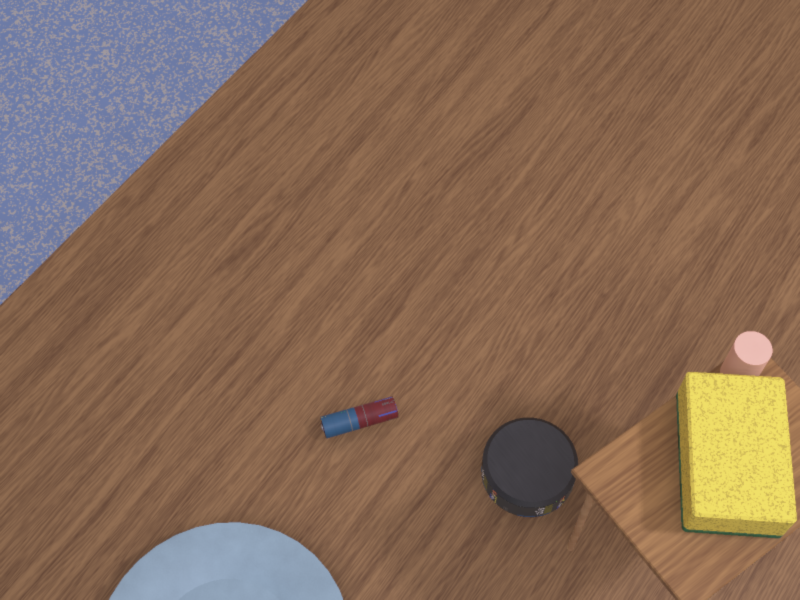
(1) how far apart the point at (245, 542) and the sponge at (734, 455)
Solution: Around 43.6 cm.
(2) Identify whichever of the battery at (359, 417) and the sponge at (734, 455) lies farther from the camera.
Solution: The battery, by depth.
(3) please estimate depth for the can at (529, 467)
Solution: Estimated at 102.1 cm.
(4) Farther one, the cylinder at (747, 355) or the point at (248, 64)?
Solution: Looks like the point at (248, 64).
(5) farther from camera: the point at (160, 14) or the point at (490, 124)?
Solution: That would be the point at (160, 14).
